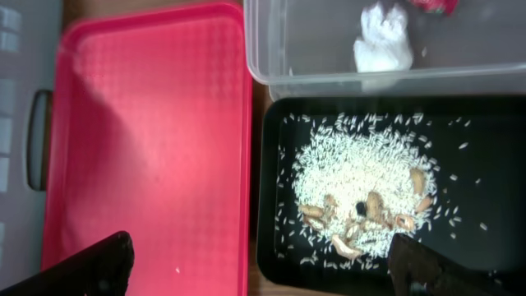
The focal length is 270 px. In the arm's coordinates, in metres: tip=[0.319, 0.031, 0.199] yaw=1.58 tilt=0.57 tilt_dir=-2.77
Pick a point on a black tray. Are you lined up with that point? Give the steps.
Black tray: at (486, 251)
Going straight down, the gripper lands at: (302, 196)
Error right in the image ≈ 0.173 m
Error up in the image ≈ -0.046 m
Image right, in the arm's axes = (cos(yaw), sin(yaw)) = (cos(1.58), sin(1.58)) = (-0.009, 1.000)
Image up, in the arm's axes = (-sin(yaw), cos(yaw)) = (-1.000, -0.009)
Move = error right × image right + error up × image up = 0.173 × (-0.009, 1.000) + (-0.046) × (-1.000, -0.009) = (0.044, 0.173) m
New position = tip + move = (0.319, 0.031) + (0.044, 0.173) = (0.363, 0.204) m
Distance to move = √(0.044² + 0.173²) = 0.179 m
Lined up (within 0.02 m)? 0.179 ≥ 0.02, so no
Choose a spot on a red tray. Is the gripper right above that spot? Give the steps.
Red tray: at (150, 156)
Going straight down, the gripper lands at: (302, 196)
Error right in the image ≈ -0.198 m
Error up in the image ≈ 0.047 m
Image right, in the arm's axes = (cos(yaw), sin(yaw)) = (cos(1.58), sin(1.58)) = (-0.009, 1.000)
Image up, in the arm's axes = (-sin(yaw), cos(yaw)) = (-1.000, -0.009)
Move = error right × image right + error up × image up = -0.198 × (-0.009, 1.000) + 0.047 × (-1.000, -0.009) = (-0.045, -0.198) m
New position = tip + move = (0.319, 0.031) + (-0.045, -0.198) = (0.274, -0.167) m
Distance to move = √((-0.045)² + (-0.198)²) = 0.203 m
Lined up (within 0.02 m)? 0.203 ≥ 0.02, so no
